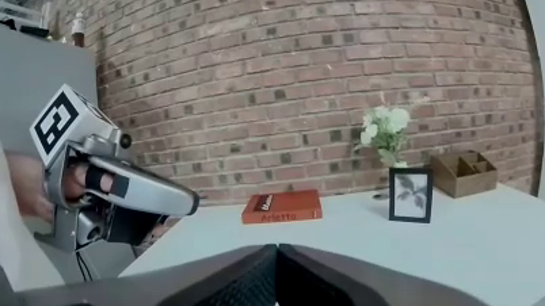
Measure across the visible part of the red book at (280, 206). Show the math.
Real span: about 24.6 cm
Edge pixels: (245, 209), (321, 204)
Span in pixels = sqrt((321 - 245)^2 + (209 - 204)^2) = 76 px
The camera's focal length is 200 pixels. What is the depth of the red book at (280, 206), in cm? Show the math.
Depth = focal length * real span / span in pixels = 200 * 24.6 / 76 = 64.7 cm
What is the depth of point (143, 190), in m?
0.16
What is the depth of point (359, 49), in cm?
67.8
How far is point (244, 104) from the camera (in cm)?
74.1
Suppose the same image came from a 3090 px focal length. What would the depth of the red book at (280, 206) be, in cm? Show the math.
Depth = focal length * real span / span in pixels = 3090 * 24.6 / 76 = 1000.2 cm
